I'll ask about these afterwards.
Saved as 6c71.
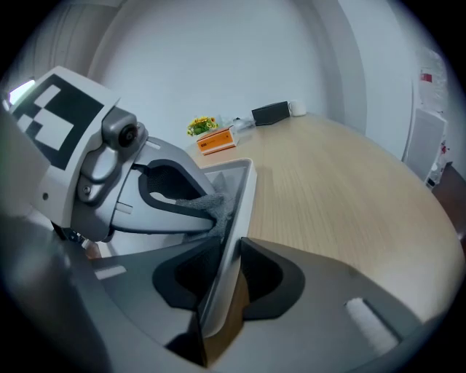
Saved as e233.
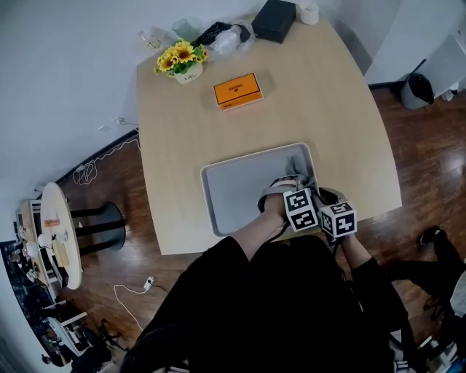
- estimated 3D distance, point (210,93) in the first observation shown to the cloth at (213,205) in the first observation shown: 36 inches
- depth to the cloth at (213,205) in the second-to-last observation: 4 inches
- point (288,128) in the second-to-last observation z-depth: 16 inches
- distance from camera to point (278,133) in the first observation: 15 inches
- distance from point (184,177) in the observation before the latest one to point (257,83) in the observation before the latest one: 34 inches
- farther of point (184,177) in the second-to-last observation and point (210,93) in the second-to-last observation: point (210,93) in the second-to-last observation
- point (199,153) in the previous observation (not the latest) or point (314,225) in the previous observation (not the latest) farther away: point (199,153) in the previous observation (not the latest)
